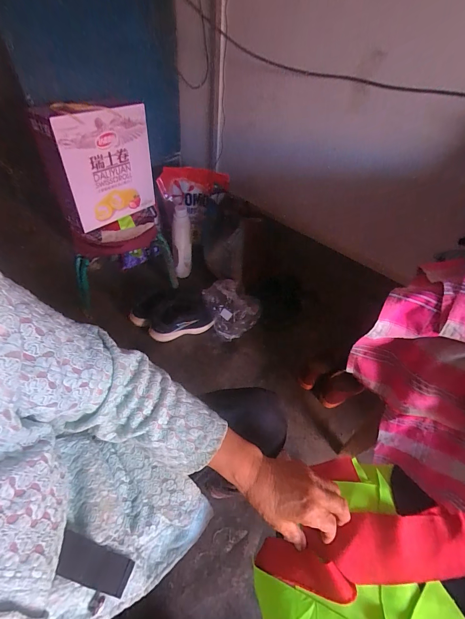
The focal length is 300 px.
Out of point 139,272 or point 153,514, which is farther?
point 139,272

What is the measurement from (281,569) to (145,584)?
0.542ft

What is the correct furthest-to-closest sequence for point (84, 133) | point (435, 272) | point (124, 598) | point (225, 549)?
point (84, 133), point (225, 549), point (435, 272), point (124, 598)

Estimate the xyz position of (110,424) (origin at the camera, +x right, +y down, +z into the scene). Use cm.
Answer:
(-14.9, 14.1, 36.9)

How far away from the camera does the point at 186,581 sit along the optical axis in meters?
0.68

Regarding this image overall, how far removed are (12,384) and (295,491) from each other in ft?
1.04

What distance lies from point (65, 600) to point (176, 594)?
0.53 m

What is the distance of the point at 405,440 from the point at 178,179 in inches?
40.52

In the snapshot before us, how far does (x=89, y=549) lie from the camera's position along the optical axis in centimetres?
31.4

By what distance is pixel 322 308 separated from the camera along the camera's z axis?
1115 mm

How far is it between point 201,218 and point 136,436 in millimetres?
943

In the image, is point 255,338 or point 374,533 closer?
point 374,533

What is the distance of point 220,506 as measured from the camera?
30.77 inches

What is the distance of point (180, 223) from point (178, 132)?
0.36 m

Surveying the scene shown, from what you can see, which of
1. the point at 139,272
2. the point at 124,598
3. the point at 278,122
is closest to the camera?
the point at 124,598

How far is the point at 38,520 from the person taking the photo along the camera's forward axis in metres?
0.25

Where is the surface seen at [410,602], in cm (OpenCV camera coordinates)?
(20.6, 34.0, 34.9)

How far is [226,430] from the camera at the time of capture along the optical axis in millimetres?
382

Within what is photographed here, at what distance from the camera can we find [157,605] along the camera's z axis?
2.174 ft

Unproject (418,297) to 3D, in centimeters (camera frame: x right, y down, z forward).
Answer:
(29.9, -1.9, 48.5)

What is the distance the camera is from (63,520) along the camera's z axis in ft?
0.91

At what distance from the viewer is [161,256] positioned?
121.1 centimetres

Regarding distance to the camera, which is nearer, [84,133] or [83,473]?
[83,473]
